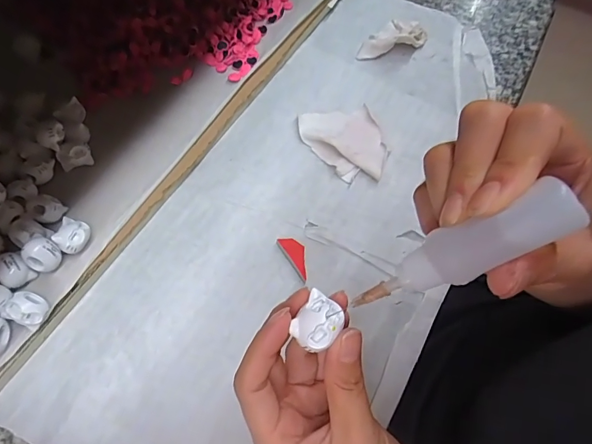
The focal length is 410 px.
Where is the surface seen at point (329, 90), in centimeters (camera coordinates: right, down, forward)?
(3.2, -12.9, 40.7)

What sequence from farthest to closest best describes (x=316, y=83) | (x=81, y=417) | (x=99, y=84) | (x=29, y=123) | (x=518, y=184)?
1. (x=316, y=83)
2. (x=99, y=84)
3. (x=29, y=123)
4. (x=81, y=417)
5. (x=518, y=184)

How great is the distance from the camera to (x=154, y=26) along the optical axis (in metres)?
0.382

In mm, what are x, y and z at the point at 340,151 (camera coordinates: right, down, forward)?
(39, -62, 366)

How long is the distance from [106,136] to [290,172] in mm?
164

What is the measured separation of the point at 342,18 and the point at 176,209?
0.294 metres

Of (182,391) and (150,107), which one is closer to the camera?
(182,391)

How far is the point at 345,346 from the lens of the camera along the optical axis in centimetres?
18.6

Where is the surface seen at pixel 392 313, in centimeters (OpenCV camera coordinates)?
(7.2, 6.8, 31.4)

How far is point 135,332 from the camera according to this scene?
29.2cm

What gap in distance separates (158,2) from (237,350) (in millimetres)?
327

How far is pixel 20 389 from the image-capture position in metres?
0.271

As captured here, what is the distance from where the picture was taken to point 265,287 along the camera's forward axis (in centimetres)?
31.2

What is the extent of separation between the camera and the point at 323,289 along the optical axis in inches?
12.47

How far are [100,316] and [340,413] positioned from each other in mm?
197

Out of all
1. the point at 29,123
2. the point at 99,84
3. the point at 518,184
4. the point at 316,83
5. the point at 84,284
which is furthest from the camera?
the point at 316,83

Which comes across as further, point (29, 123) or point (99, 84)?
point (99, 84)

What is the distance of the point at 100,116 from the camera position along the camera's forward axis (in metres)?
0.354

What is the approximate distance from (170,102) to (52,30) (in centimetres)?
14.5

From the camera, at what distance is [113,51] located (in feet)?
1.218

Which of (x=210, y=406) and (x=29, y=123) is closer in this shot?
(x=210, y=406)

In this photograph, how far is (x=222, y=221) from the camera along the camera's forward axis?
0.334m

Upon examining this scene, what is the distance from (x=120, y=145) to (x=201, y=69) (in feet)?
0.352
